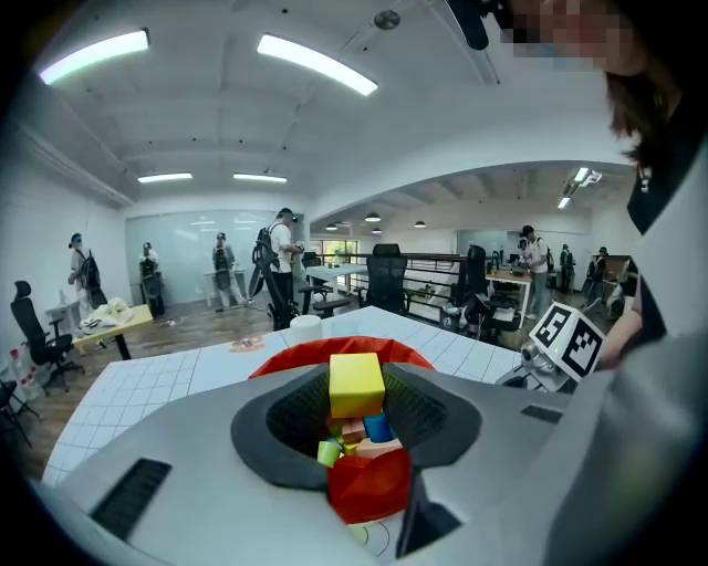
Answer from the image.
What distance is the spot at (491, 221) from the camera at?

4.15 metres.

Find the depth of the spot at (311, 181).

4.96 metres.

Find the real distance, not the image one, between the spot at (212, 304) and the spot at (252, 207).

2.84 metres.

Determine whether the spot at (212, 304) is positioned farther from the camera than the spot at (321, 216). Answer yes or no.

No.

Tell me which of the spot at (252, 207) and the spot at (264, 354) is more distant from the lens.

The spot at (252, 207).

